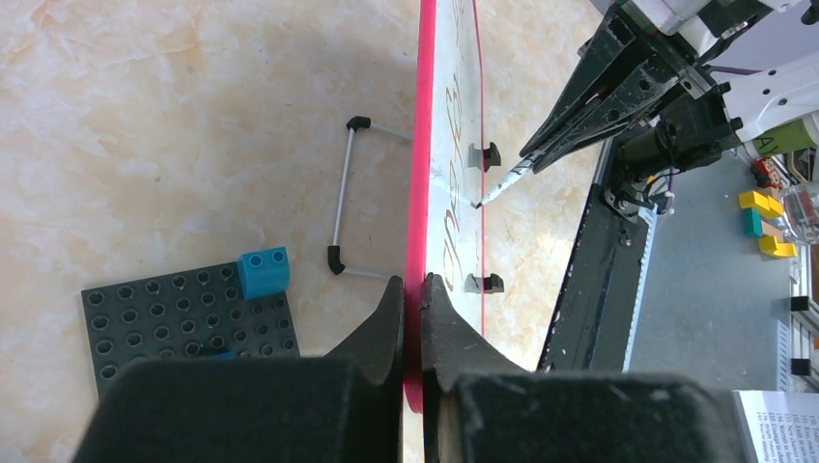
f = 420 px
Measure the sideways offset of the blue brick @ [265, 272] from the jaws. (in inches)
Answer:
4.3 inches to the left to line up with the blue brick @ [265, 272].
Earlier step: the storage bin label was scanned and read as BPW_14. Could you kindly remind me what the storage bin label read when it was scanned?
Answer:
The storage bin label read BPW_14.
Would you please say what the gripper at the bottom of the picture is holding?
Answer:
A white board with pink edging
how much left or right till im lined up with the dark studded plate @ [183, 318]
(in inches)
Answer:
6.5 inches to the left to line up with the dark studded plate @ [183, 318].
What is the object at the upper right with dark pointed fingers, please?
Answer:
It is another robot arm's gripper, holding a thin white tool with a dark tip.
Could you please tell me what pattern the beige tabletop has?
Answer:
A marble-like veined pattern
